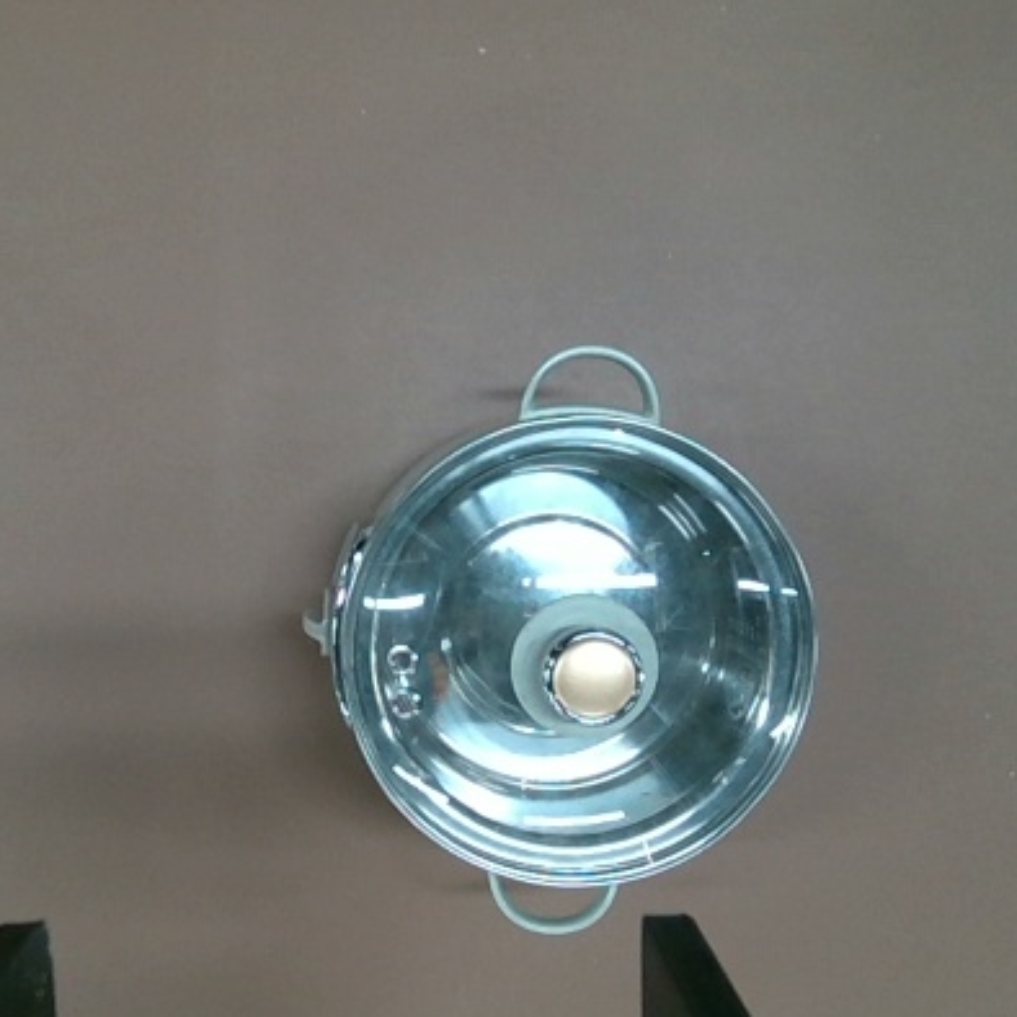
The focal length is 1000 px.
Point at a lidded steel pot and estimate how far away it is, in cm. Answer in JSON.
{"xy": [574, 659], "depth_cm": 45.7}
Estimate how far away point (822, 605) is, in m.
0.64
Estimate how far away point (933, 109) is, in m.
0.60
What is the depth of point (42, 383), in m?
0.62
